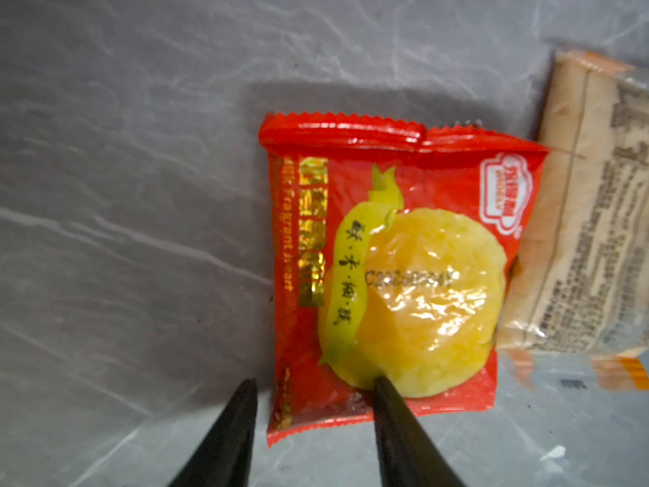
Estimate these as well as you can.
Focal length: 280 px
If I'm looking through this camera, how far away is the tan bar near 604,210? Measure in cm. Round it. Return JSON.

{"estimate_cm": 8}

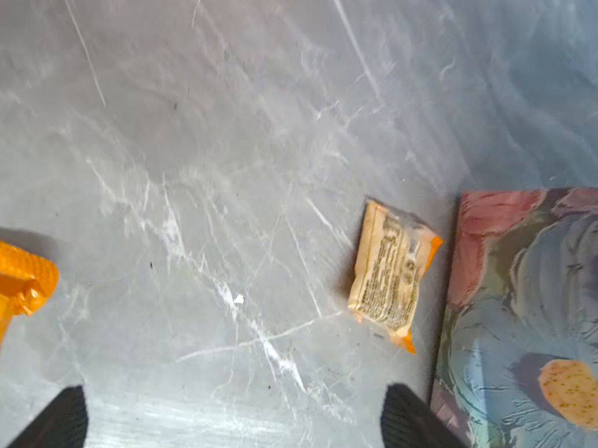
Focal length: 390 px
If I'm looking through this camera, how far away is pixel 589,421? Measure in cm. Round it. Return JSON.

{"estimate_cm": 27}

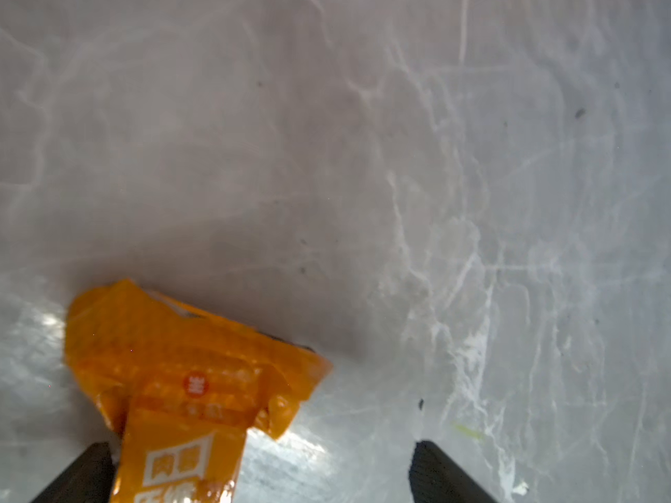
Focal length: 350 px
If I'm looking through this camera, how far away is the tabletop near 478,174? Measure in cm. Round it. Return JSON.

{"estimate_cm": 12}

